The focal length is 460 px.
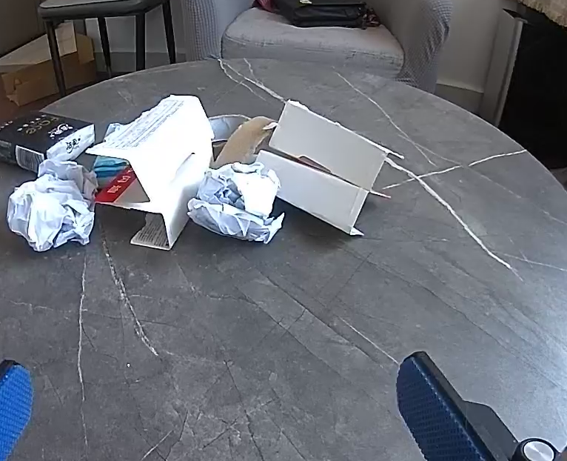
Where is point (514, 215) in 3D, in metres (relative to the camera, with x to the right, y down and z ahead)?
(0.167, -0.010, 0.298)

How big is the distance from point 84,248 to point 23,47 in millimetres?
2696

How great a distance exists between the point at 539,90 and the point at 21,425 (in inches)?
66.63

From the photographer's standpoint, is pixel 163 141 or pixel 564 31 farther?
pixel 564 31

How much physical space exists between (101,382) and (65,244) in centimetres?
10.0

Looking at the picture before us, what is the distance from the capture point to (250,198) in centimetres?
23.7

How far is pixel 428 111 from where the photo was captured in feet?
1.384

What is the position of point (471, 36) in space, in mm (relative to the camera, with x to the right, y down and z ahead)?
(758, -739, 1558)

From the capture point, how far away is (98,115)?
371 mm

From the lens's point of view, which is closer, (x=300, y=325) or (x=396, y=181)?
(x=300, y=325)

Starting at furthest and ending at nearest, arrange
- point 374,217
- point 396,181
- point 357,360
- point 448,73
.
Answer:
point 448,73
point 396,181
point 374,217
point 357,360

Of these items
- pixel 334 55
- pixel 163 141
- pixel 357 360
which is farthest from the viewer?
pixel 334 55

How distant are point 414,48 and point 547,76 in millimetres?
649

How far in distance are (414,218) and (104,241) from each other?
0.628 ft

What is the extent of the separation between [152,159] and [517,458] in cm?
21.0

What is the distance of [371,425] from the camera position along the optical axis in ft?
0.571

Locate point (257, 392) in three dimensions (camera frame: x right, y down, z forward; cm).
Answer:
(-1.0, 6.8, 18.3)

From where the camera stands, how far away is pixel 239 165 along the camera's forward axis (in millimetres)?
257

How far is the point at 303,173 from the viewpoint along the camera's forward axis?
0.263 meters

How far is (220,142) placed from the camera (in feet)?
1.122

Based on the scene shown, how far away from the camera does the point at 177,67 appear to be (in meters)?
0.468

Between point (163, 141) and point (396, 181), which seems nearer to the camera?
point (163, 141)

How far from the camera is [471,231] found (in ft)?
0.915
